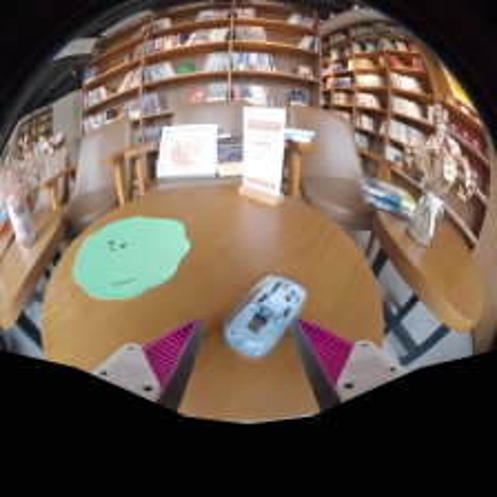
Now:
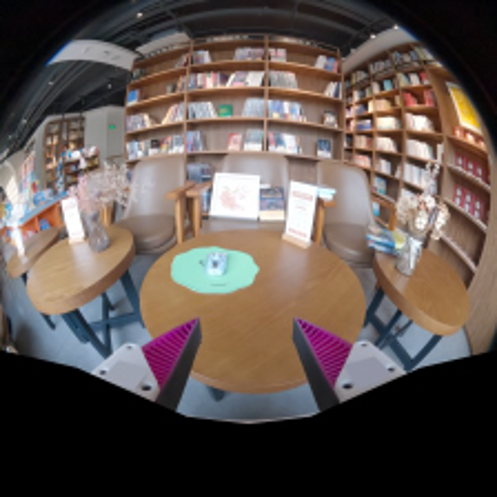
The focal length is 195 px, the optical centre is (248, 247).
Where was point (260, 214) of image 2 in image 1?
[219, 168]
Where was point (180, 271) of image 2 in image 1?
[84, 262]
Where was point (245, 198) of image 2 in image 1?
[199, 152]
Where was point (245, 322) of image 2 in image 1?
hidden
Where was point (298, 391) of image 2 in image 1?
[281, 395]
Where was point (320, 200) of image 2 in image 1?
[294, 144]
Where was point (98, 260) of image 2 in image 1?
[27, 257]
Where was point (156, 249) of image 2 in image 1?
hidden
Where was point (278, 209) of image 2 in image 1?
[241, 161]
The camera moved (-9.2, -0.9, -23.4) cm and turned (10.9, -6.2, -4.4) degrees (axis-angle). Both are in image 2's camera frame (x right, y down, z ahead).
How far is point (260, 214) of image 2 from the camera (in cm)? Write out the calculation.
Same point in image 1: (219, 168)
Lens distortion: too large to triangulate
Depth by eye ≈ 116.9 cm
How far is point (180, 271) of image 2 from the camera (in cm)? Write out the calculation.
Same point in image 1: (84, 262)
Lens distortion: too large to triangulate
Depth by eye ≈ 52.0 cm
